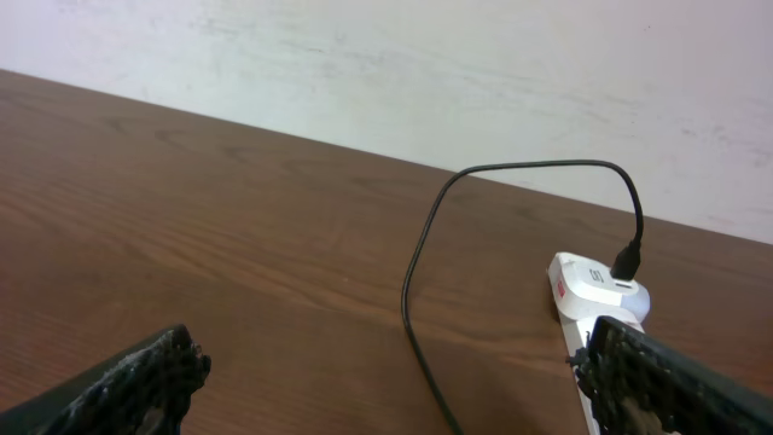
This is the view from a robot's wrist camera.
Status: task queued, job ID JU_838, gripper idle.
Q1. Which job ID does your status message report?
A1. JU_838

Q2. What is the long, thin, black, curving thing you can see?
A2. It is a cable.

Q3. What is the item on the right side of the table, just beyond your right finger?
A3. It is a white power strip or extension socket, partly hidden by the finger.

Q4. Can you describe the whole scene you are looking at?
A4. I see a dark brown wood-grain surface set against a pale, slightly marked wall. Toward one side there is a white electrical device with a black cable plugged into it, and the cable arcs up and runs down across the surface. Two dark, textured gripper fingers reach in from the bottom corners.

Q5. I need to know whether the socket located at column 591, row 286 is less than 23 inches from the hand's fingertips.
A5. Yep

